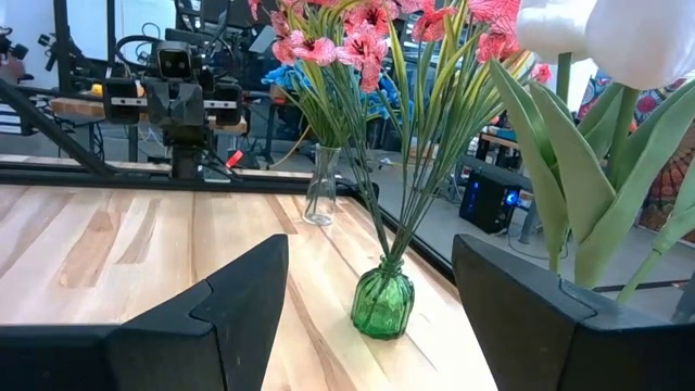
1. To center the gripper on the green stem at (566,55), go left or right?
right
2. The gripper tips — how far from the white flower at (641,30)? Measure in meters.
about 0.096 m
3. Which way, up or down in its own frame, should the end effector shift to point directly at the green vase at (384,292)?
down
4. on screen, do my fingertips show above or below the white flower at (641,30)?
below
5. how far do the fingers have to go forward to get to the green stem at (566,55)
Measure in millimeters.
about 54 mm
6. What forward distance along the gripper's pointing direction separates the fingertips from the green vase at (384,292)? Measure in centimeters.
about 21.7 cm
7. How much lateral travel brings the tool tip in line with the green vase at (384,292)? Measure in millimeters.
31 mm to the right
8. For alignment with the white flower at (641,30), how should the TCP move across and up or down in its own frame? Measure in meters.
0.071 m to the right / 0.063 m up
